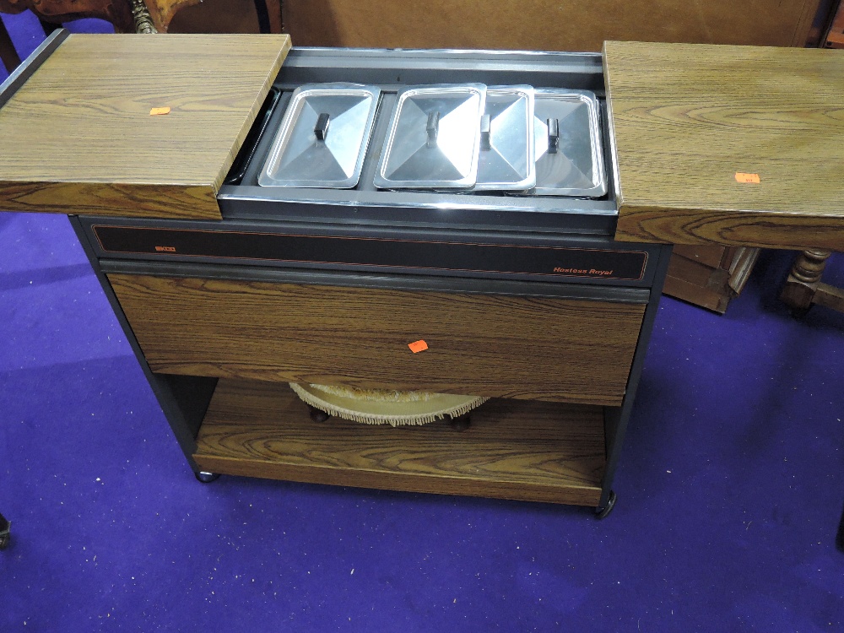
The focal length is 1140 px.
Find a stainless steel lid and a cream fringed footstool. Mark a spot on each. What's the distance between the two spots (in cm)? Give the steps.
Stainless steel lid: pixel (322, 137), depth ≈ 176.4 cm
Cream fringed footstool: pixel (385, 404), depth ≈ 210.5 cm
Offset across the image ≈ 44.8 cm
Depth offset = 210.5 − 176.4 = 34.1 cm
Total distance = √(offset across the image² + depth offset²) = √(44.8² + 34.1²) = 56.3 cm
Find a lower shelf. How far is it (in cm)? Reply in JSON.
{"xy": [409, 453], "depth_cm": 213.1}
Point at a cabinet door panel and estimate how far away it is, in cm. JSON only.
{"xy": [382, 338], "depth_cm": 182.0}
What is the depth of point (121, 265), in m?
1.775
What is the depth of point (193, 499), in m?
2.170
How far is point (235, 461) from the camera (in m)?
2.126
